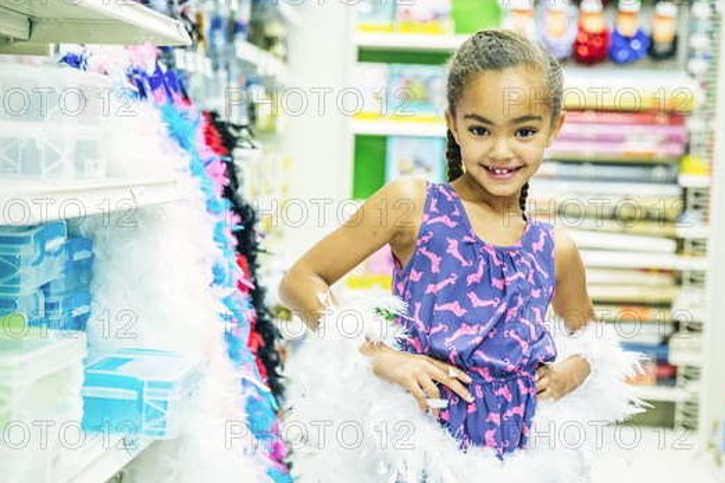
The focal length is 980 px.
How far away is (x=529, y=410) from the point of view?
1.79 metres

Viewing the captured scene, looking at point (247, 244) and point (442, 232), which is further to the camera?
point (247, 244)

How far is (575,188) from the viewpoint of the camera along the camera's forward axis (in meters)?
5.24

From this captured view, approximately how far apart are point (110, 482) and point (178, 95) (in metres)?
0.94

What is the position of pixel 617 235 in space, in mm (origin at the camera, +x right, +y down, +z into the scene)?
(1356, -33, 5241)

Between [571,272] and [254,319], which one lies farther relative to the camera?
[254,319]

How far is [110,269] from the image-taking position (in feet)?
6.27

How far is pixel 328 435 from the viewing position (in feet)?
6.28

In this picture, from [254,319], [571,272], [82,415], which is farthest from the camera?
[254,319]

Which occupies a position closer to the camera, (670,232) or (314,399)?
(314,399)

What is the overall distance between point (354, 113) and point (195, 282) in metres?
3.12

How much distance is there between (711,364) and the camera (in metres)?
4.86

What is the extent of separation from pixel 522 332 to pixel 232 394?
701mm

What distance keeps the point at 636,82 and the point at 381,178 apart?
1.48 m

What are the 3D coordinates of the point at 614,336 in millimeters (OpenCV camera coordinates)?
(504, 190, 1966)

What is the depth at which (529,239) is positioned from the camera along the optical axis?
187cm

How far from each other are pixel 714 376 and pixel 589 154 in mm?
1330

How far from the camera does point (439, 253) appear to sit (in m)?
1.79

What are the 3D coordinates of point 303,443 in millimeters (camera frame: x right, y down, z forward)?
(-123, 421, 2047)

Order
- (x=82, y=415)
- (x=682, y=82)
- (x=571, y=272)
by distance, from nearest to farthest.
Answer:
(x=82, y=415) < (x=571, y=272) < (x=682, y=82)

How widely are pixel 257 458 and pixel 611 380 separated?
816 mm

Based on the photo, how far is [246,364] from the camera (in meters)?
2.29

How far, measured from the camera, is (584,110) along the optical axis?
535 cm
